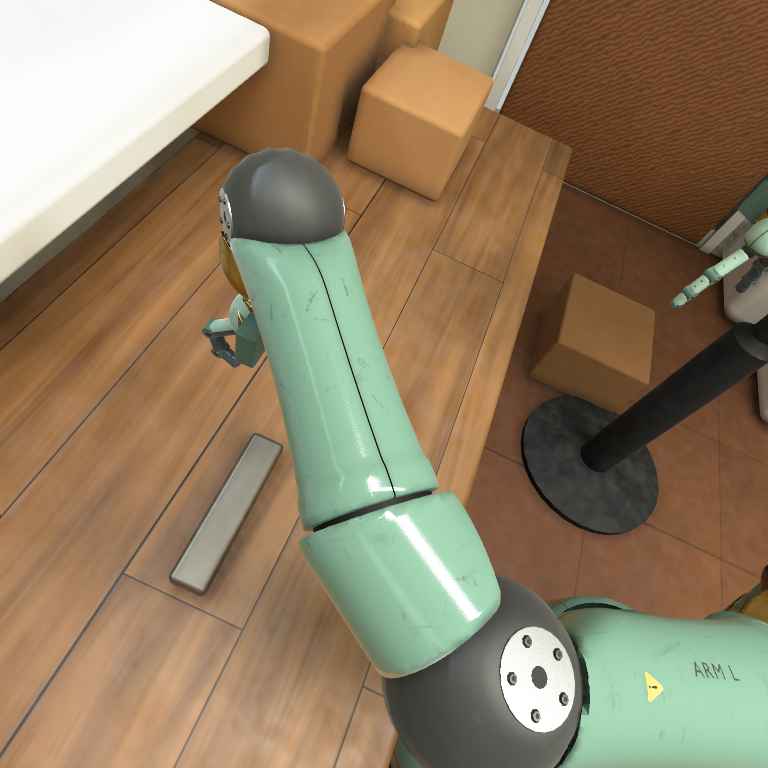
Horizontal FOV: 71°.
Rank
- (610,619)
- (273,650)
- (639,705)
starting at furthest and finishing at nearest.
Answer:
1. (273,650)
2. (610,619)
3. (639,705)

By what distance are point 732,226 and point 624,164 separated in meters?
0.529

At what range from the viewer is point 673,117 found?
81.06 inches

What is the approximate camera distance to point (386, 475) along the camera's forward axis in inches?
8.86

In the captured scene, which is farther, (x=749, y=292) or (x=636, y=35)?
(x=749, y=292)

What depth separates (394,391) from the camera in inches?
10.04

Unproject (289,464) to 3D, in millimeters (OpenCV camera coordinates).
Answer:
(-110, 94, 631)

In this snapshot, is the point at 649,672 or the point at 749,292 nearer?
the point at 649,672

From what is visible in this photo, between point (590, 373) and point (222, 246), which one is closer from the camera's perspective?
point (222, 246)

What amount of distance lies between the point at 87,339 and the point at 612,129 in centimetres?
220.2

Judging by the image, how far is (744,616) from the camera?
0.332 meters

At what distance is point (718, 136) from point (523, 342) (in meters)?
1.157

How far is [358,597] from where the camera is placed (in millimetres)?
218

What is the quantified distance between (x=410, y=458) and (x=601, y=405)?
1.630 metres

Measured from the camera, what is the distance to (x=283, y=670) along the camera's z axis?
0.519 m

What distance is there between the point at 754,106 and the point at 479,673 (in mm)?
2436

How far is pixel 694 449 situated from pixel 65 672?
1.821 meters

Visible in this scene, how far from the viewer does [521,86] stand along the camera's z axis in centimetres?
216.5

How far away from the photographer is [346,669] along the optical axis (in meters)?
0.533

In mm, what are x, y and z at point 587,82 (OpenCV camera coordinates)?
(781, -1157, 2073)

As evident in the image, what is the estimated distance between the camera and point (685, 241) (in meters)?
2.407

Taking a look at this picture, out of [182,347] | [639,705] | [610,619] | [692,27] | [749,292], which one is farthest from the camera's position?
[749,292]

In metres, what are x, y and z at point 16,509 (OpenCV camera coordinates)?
(-0.364, 0.124, 0.534)
